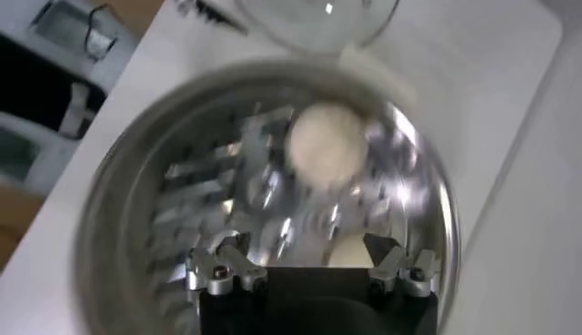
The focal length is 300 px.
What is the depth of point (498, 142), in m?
0.533
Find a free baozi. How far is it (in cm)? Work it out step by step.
Pixel: (326, 141)
Edge pixels: (295, 177), (356, 116)
Size in the image = √((356 − 295)² + (177 − 116)²) = 86 px
Physical size ≈ 8.3 cm
Depth = focal length × physical size ÷ size in the image = 300 × 8.3 ÷ 86 = 29.0 cm
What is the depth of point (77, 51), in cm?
89.8
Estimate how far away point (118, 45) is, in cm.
88.2
